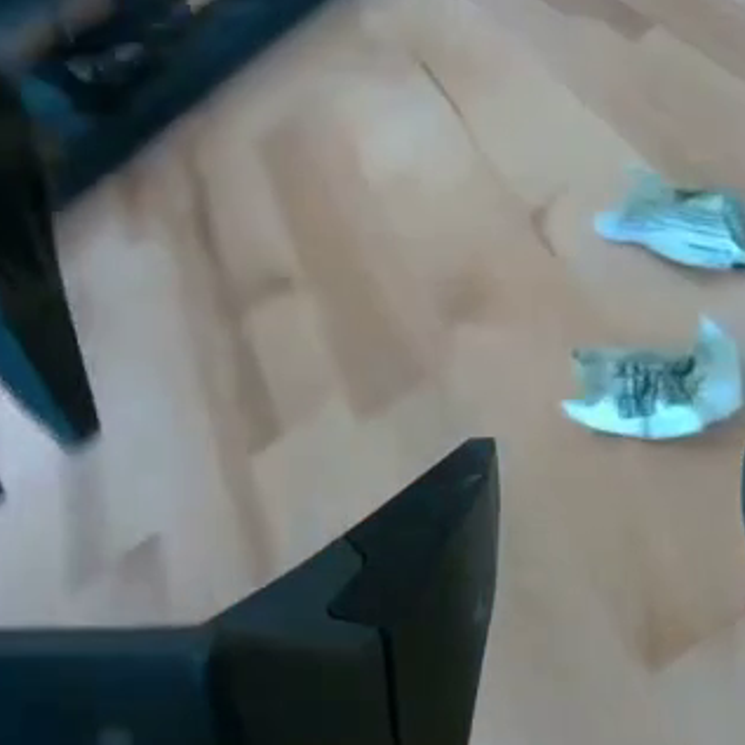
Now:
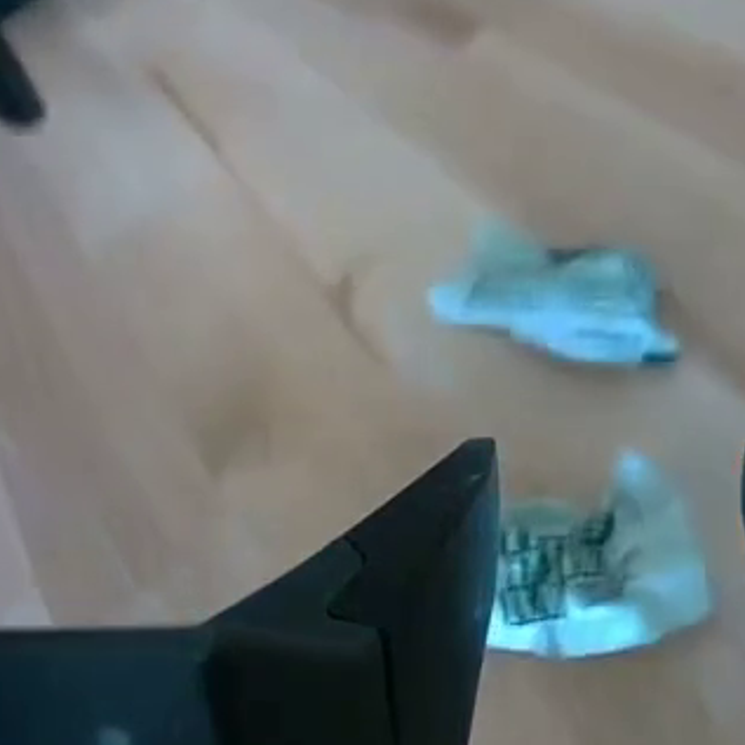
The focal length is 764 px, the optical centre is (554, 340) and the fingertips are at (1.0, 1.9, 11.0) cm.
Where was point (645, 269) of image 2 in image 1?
[739, 207]
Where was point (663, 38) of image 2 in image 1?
out of view
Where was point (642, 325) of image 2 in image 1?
[732, 243]
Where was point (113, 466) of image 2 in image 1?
[389, 321]
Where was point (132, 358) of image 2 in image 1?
[401, 254]
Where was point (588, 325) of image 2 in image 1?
[696, 242]
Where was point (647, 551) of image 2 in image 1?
[711, 376]
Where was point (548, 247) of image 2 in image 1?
[676, 189]
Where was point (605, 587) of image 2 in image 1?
[682, 396]
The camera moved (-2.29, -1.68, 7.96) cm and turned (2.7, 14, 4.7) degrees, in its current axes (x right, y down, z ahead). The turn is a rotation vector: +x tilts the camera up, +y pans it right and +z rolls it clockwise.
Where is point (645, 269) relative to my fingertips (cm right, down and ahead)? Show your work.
Same point in image 1: (739, 207)
Lens distortion: small
With the camera's turn undone = (739, 207) rotated by (-2.7, -14, -4.7) degrees = (539, 240)
Shift in x = 539 - 645 = -106 px
Pixels from centre = 539 - 554 = -15 px
Depth = (focal length * move right - pixels from centre * move ahead) / shift = (764 * (-2.29) - (-15) * 7.96) / (-106) = (-1749.56 - (-119.4)) / (-106) = -1630.16 / (-106) = 15.4 cm
Right of the camera = (x - centre x) * depth / focal length = (645 - 554) * 15.4 / 764 = 1.8 cm
Down from the camera = (y - centre y) * depth / focal length = (269 - 340) * 15.4 / 764 = -1.4 cm
From the fingertips = (right, down, depth) - fingertips = (1.8, -1.4, 15.4) - (1.0, 1.9, 11.0) = (0.8, -3.3, 4.4) cm
Between the fingers? no
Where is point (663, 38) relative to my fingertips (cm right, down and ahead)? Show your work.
Same point in image 1: out of view, so can't triangulate
Depth by eye: about 20.3 cm
Right of the camera = (x - centre x) * depth / focal length = (663 - 554) * 20.3 / 764 = 2.9 cm
Down from the camera = (y - centre y) * depth / focal length = (38 - 340) * 20.3 / 764 = -8.0 cm
From the fingertips = (right, down, depth) - fingertips = (2.9, -8.0, 20.3) - (1.0, 1.9, 11.0) = (1.9, -9.9, 9.3) cm
Between the fingers? no
